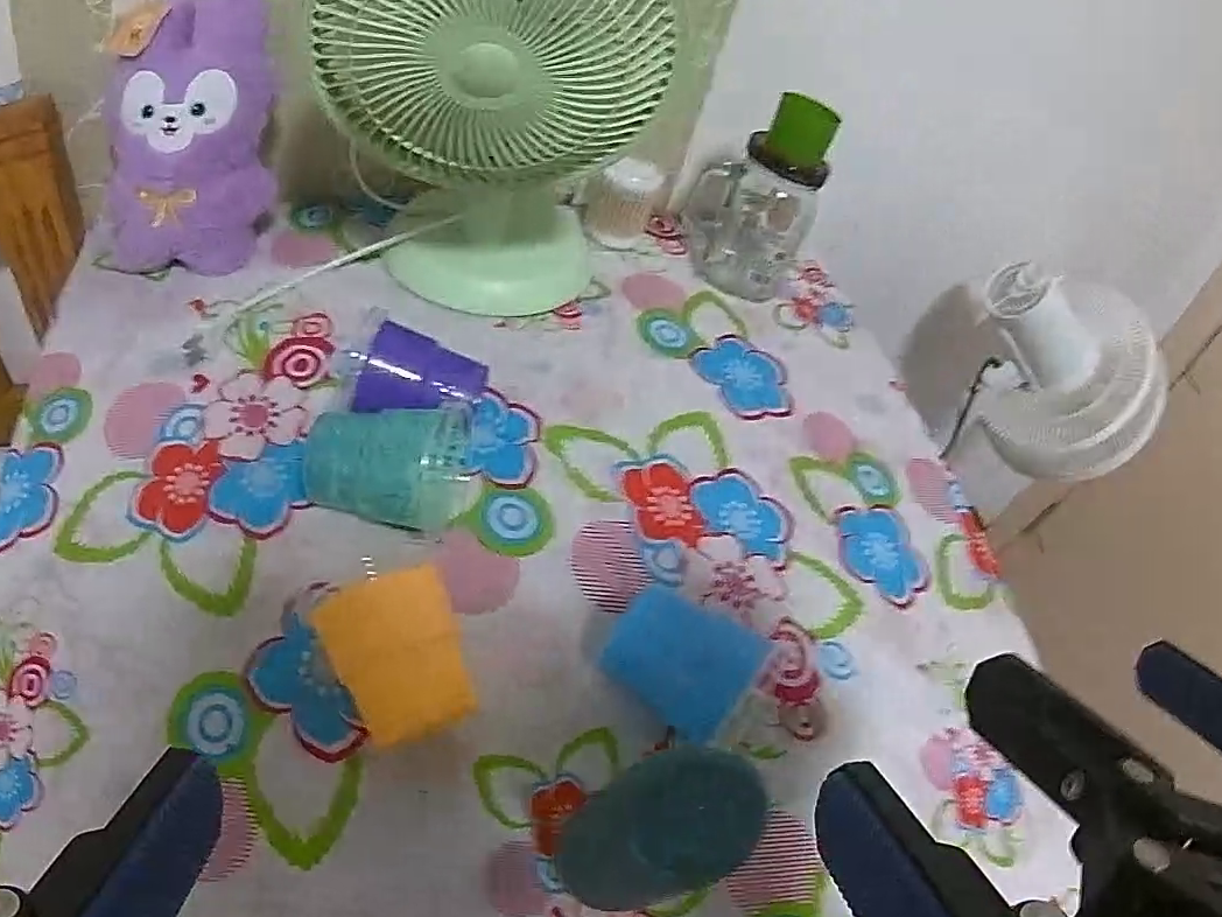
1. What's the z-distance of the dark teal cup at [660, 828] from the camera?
Around 9.1 inches
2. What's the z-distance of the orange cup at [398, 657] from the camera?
Around 12.0 inches
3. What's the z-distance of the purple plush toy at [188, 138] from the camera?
Around 16.0 inches
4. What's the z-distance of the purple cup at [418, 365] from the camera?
Around 15.5 inches
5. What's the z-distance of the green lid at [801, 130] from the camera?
Around 17.7 inches
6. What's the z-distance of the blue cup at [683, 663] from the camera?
Around 12.8 inches
